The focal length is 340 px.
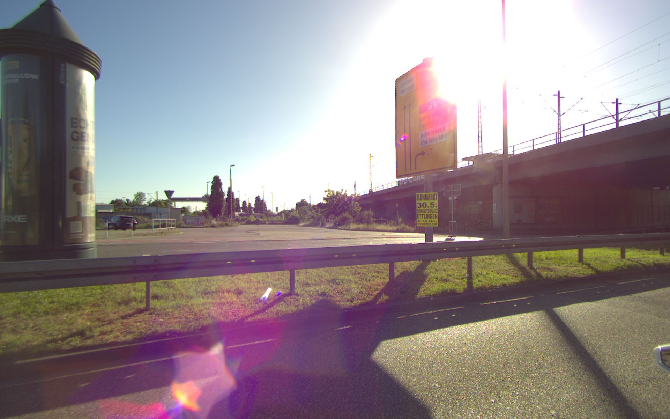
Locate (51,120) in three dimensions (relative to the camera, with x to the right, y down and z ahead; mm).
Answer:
(-5414, -1667, 6511)

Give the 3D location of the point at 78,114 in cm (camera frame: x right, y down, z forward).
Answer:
(-523, -189, 694)

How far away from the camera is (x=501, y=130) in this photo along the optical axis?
11245mm

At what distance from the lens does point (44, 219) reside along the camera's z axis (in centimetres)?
638

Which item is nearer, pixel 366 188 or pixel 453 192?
pixel 453 192

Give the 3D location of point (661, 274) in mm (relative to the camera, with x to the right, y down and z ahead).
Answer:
(7136, 1322, 7562)

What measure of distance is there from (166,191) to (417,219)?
25979mm

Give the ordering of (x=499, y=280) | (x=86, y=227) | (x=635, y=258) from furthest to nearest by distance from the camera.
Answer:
(x=635, y=258) → (x=86, y=227) → (x=499, y=280)

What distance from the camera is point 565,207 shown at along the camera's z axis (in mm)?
38794

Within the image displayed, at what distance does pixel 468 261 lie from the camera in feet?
23.8

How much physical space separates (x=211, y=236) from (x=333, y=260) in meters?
14.8

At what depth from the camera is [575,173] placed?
3311 centimetres

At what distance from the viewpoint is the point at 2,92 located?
6.24 meters

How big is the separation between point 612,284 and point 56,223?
10.7 meters

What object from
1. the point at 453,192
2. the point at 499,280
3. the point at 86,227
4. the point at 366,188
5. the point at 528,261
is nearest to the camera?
the point at 499,280

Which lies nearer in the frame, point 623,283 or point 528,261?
point 623,283

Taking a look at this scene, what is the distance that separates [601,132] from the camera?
22.9m

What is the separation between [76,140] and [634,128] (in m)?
27.2

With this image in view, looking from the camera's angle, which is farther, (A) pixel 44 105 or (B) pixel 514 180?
(B) pixel 514 180

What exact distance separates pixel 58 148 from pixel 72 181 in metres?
0.62

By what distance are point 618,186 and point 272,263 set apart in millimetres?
50748

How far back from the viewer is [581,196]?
39534 millimetres

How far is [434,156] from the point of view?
9.07m
